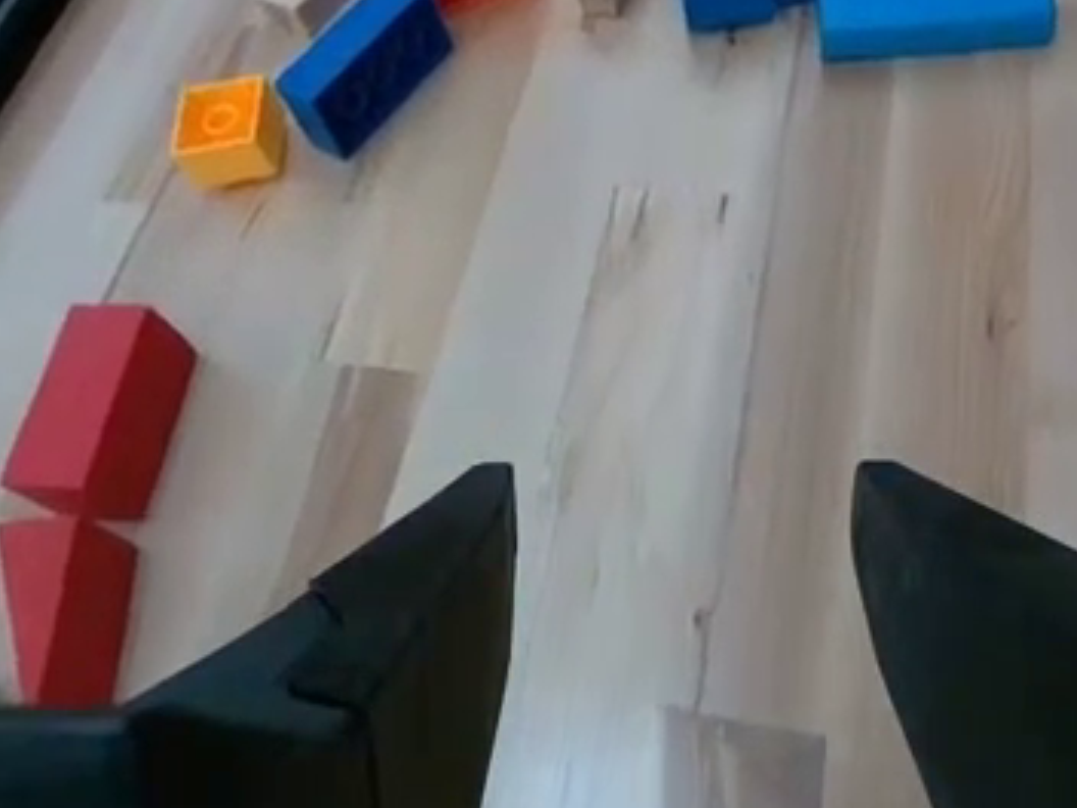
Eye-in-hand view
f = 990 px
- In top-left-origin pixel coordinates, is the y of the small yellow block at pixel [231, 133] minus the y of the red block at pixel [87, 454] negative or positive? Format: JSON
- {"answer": "negative"}
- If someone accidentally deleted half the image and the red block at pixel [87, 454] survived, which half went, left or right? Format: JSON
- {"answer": "right"}
